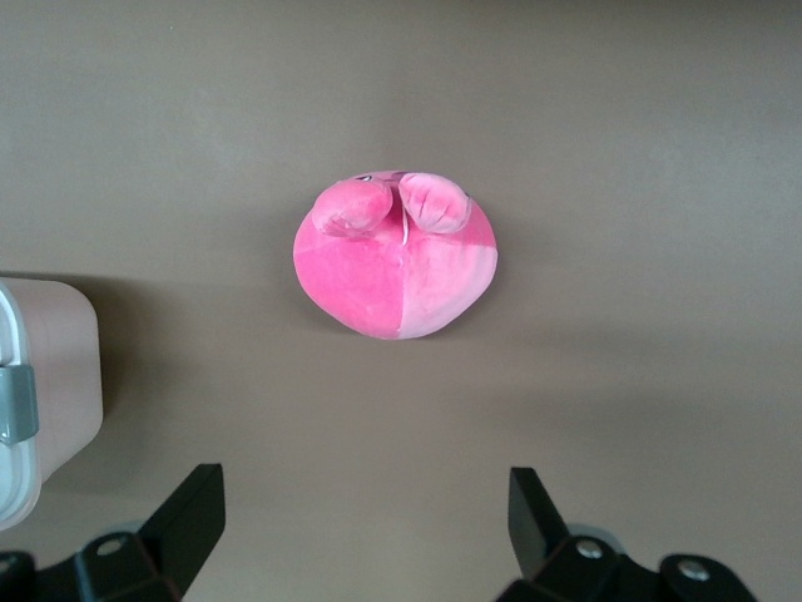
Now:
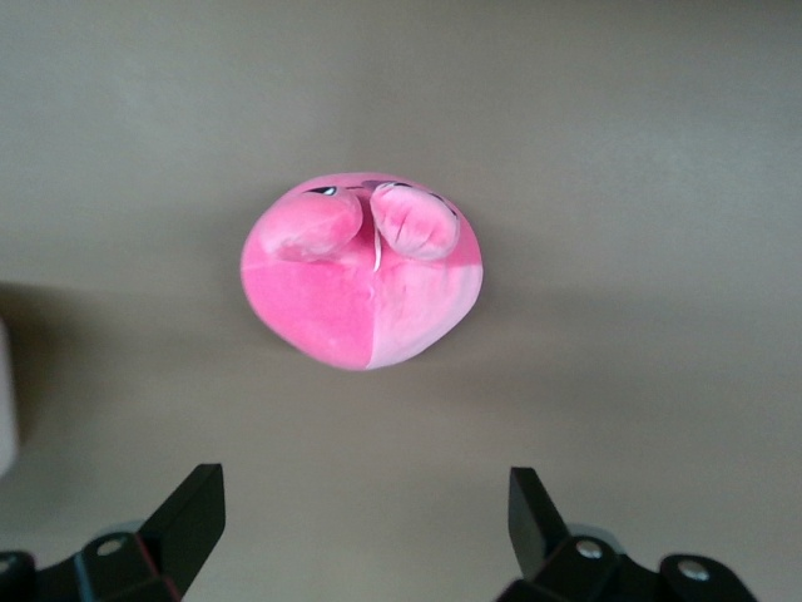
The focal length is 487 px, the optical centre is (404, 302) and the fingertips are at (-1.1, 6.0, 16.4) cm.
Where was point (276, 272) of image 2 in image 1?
[323, 252]
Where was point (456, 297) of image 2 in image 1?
[473, 272]
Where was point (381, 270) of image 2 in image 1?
[408, 244]
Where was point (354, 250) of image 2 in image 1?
[386, 228]
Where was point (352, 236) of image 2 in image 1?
[385, 214]
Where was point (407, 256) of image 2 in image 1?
[430, 232]
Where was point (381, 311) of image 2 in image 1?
[409, 278]
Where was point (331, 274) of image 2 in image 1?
[368, 248]
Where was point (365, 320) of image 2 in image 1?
[395, 286]
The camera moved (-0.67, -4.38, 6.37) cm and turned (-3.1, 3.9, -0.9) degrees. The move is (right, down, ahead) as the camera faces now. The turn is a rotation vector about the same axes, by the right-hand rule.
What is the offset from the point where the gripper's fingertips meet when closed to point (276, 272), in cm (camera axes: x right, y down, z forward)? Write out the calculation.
Same point in image 1: (323, 252)
Lens distortion: small
Corrected for the turn = (323, 252) rotated by (3.1, -3.9, 0.9) degrees = (289, 223)
Disparity in y = 223 − 272 = -49 px
Pixels from centre = 223 − 302 = -79 px
Depth = (focal length × move down − pixels from centre × move ahead) ÷ disparity = (487 × (-4.38) − (-79) × 6.37) ÷ (-49) = (-2133.06 − (-503.23)) ÷ (-49) = -1629.83 ÷ (-49) = 33.3 cm
Right of the camera = (x − centre x) × depth ÷ focal length = (276 − 404) × 33.3 ÷ 487 = -8.8 cm
Down from the camera = (y − centre y) × depth ÷ focal length = (272 − 302) × 33.3 ÷ 487 = -2.1 cm
Offset = (right, down, depth) − fingertips = (-8.8, -2.1, 33.3) − (-1.1, 6.0, 16.4) = (-7.7, -8.1, 16.9) cm
Is that point where the fingertips would close? no
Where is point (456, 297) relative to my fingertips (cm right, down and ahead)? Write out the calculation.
Same point in image 1: (473, 272)
Lens distortion: small
Corrected for the turn = (473, 272) rotated by (3.1, -3.9, 0.9) degrees = (440, 247)
Disparity in y = 247 − 297 = -50 px
Pixels from centre = 247 − 302 = -55 px
Depth = (focal length × move down − pixels from centre × move ahead) ÷ disparity = (487 × (-4.38) − (-55) × 6.37) ÷ (-50) = (-2133.06 − (-350.35)) ÷ (-50) = -1782.71 ÷ (-50) = 35.7 cm
Right of the camera = (x − centre x) × depth ÷ focal length = (456 − 404) × 35.7 ÷ 487 = 3.8 cm
Down from the camera = (y − centre y) × depth ÷ focal length = (297 − 302) × 35.7 ÷ 487 = -0.4 cm
Offset = (right, down, depth) − fingertips = (3.8, -0.4, 35.7) − (-1.1, 6.0, 16.4) = (4.9, -6.4, 19.3) cm
Is that point where the fingertips would close? no
